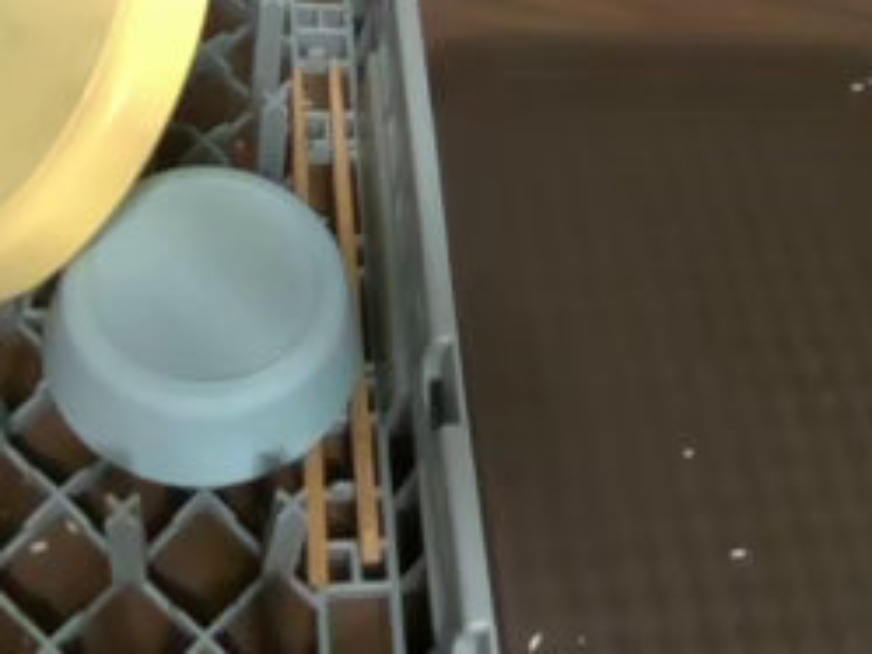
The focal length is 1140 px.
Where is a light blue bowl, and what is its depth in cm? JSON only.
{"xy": [201, 344], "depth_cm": 37.9}
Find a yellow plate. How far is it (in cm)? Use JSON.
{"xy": [68, 19], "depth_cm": 39.7}
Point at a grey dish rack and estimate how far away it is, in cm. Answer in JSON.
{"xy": [99, 589], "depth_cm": 41.7}
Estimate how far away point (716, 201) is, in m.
0.562
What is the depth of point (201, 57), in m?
0.537
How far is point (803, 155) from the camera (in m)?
0.586
